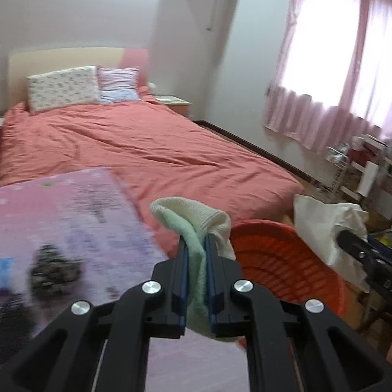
**Nearer to camera: the black-and-white crumpled ball at (54, 272), or the spot at pixel (69, 44)?
[1] the spot at pixel (69, 44)
[2] the black-and-white crumpled ball at (54, 272)**
[2]

**I'd like the distance from the camera to the spot at pixel (254, 104).
[1] 2.57 m
[2] 1.25 m**
[1]

**Which is closer: the spot at pixel (91, 299), the spot at pixel (264, 46)?
[1] the spot at pixel (91, 299)
[2] the spot at pixel (264, 46)**
[1]

**How far does the spot at pixel (159, 70) lie from the point of view of this shot?
[1] 1.40 m
[2] 2.34 m
[3] 0.84 m
[4] 0.50 m**
[2]

**Determine the distance from the black-and-white crumpled ball at (54, 272) to the spot at pixel (91, 299).
[1] 0.16 m
[2] 0.06 m
[3] 0.10 m**
[2]

**Distance of the spot at pixel (258, 100) from the lens?
[1] 4.81 m
[2] 2.51 m
[3] 9.21 m**
[2]

**Let me know the depth of the spot at pixel (259, 73).
[1] 1.40 m
[2] 0.48 m
[3] 2.38 m
[4] 0.82 m**
[3]

